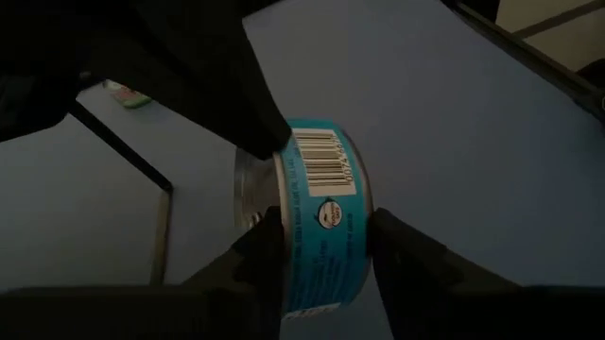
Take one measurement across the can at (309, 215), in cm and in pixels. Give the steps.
True size ≈ 5.5 cm
Opposite edges: (278, 152), (352, 299)
Apparent size = √((352 − 278)² + (299 − 152)²) = 165 px
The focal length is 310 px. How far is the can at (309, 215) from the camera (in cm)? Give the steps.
Distance = focal length × true size / apparent size = 310 × 5.5 / 165 = 10.3 cm
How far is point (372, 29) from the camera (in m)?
0.338
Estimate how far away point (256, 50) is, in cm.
39.5
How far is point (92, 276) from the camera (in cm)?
25.1
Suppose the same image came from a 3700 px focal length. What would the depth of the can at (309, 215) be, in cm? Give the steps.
Distance = focal length × true size / apparent size = 3700 × 5.5 / 165 = 123.3 cm
